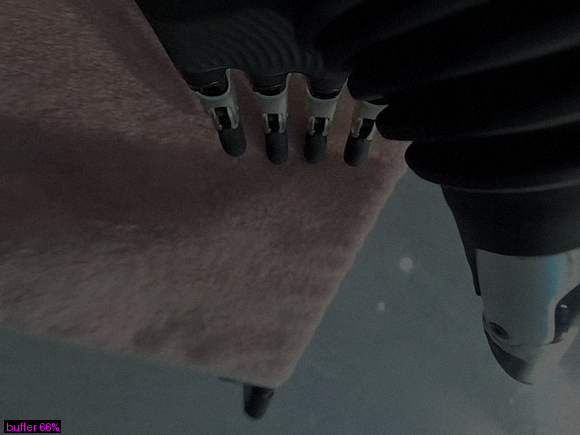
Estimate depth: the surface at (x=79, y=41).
About 6.1 in
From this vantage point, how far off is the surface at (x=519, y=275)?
About 2.8 in
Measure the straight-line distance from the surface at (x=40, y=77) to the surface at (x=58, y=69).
About 0.4 in
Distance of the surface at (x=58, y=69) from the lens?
About 6.1 in
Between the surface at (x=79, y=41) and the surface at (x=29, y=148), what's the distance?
About 2.5 in
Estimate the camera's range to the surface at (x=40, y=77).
About 6.1 in
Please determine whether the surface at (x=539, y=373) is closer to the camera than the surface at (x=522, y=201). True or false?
False
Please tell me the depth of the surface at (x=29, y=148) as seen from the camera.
About 6.0 in
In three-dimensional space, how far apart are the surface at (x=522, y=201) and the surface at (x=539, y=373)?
About 2.6 in
